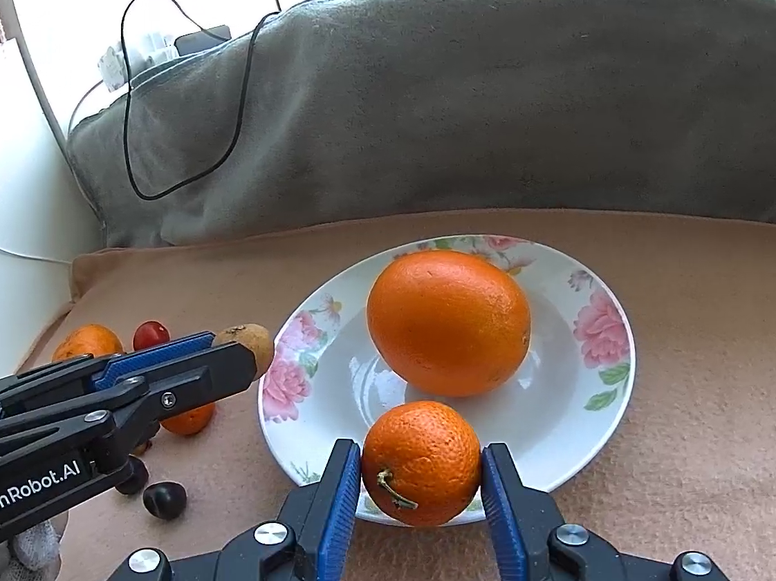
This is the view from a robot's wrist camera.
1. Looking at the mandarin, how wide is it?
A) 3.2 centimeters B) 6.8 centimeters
A
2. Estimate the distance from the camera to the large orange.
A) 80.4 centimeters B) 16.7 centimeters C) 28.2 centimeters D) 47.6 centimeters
B
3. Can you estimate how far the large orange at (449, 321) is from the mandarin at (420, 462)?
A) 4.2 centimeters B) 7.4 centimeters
B
